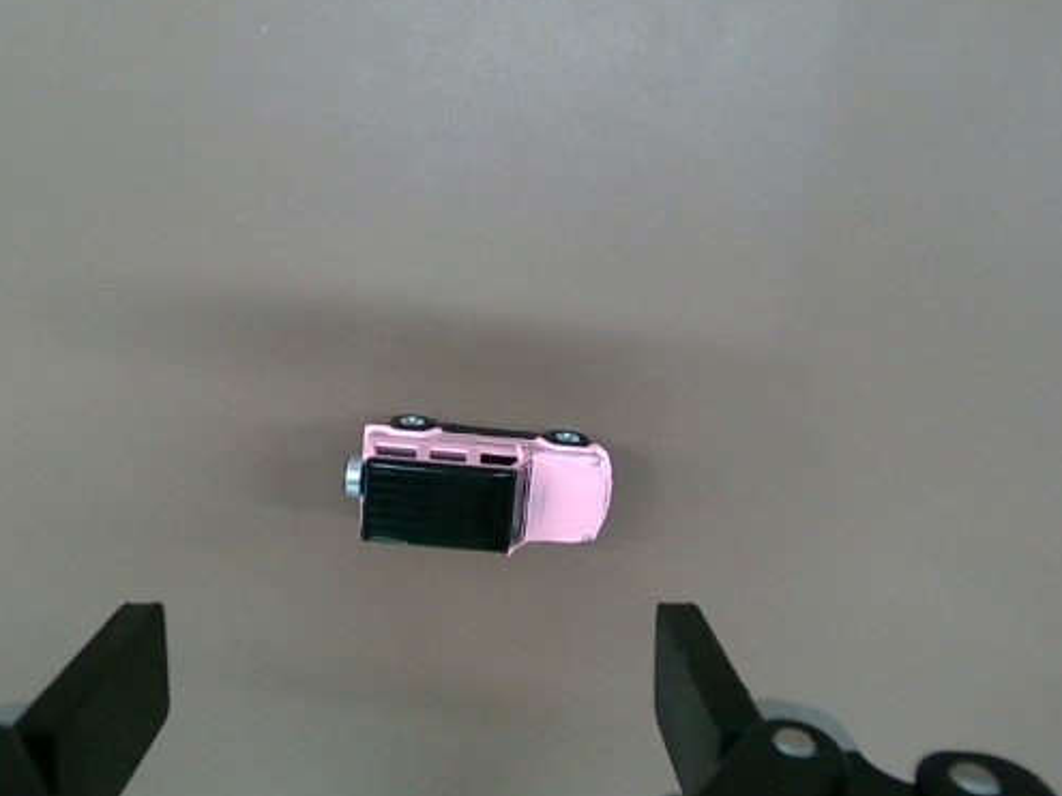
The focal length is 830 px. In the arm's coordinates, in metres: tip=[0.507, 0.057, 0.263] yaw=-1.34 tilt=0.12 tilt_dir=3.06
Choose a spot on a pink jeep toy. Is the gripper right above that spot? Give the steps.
Pink jeep toy: pixel (438, 483)
Where the gripper would land: (465, 320)
Error right in the picture ≈ -0.012 m
Error up in the picture ≈ -0.067 m
Picture right, in the arm's axes = (cos(yaw), sin(yaw)) = (cos(-1.34), sin(-1.34)) = (0.229, -0.973)
Picture up, in the arm's axes = (-sin(yaw), cos(yaw)) = (0.973, 0.229)
Move = error right × picture right + error up × picture up = -0.012 × (0.229, -0.973) + (-0.067) × (0.973, 0.229) = (-0.068, -0.004) m
Target = tip + move = (0.507, 0.057) + (-0.068, -0.004) = (0.439, 0.053) m
Length of the move = √((-0.068)² + (-0.004)²) = 0.068 m
Lined up (within 0.02 m)? 0.068 ≥ 0.02, so no
